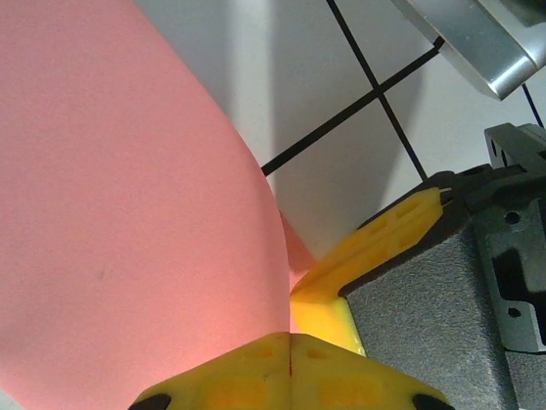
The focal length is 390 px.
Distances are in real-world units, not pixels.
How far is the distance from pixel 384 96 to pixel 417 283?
0.350 feet

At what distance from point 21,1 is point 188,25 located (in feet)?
0.161

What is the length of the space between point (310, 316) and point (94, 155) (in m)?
0.083

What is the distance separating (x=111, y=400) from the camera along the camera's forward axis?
117 millimetres

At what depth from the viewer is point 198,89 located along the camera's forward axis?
13.6 cm

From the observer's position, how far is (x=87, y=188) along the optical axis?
11.9 centimetres

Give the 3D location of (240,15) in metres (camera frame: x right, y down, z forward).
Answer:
(-0.012, -0.071, 0.145)

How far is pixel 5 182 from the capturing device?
0.360 feet

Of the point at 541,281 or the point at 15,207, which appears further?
the point at 15,207

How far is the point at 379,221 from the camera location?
0.431 feet

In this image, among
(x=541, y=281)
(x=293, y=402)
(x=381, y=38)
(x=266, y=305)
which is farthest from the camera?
(x=381, y=38)

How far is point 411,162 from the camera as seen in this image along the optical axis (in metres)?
0.178

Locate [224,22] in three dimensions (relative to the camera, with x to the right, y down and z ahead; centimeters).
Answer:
(-1.8, -6.7, 14.2)

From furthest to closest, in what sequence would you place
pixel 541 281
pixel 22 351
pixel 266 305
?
pixel 266 305 → pixel 22 351 → pixel 541 281

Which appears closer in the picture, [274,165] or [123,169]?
[123,169]

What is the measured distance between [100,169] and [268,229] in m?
0.060

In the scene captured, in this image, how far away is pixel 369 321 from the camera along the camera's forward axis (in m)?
0.100

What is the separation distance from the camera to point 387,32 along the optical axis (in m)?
0.177

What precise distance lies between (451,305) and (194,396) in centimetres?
6.2

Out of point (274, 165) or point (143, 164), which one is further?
point (274, 165)

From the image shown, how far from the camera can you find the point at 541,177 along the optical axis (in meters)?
0.084

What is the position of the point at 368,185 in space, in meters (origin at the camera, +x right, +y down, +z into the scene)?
(0.041, -0.008, 0.166)

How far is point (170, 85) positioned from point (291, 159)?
0.166 ft
